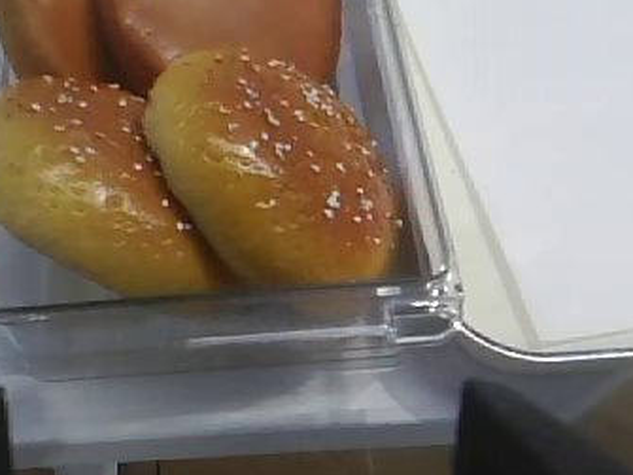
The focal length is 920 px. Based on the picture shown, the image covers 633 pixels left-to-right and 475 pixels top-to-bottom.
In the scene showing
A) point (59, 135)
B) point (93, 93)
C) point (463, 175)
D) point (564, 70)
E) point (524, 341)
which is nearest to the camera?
point (59, 135)

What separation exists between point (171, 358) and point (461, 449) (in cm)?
15.3

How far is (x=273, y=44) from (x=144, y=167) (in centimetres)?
10.6

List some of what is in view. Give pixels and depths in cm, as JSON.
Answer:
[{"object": "buns", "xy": [184, 144], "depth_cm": 24.6}]

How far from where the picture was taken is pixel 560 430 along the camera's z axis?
10.6cm

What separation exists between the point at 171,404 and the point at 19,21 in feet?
0.42

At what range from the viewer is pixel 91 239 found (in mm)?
229

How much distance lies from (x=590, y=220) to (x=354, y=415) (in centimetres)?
11.0

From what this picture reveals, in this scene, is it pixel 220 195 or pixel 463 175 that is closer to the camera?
pixel 220 195

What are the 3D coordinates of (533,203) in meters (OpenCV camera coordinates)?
(0.074, -0.012, 0.331)

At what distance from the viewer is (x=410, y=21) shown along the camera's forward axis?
38.4 cm

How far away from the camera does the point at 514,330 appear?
0.972 ft

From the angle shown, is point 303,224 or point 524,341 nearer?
point 303,224

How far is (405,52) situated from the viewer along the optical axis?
33.7 cm

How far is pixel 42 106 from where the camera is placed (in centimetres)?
24.5

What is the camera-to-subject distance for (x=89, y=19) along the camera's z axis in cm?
30.1

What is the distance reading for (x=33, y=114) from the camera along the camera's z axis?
24.2cm

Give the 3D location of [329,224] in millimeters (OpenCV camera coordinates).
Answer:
(3, -4, 252)
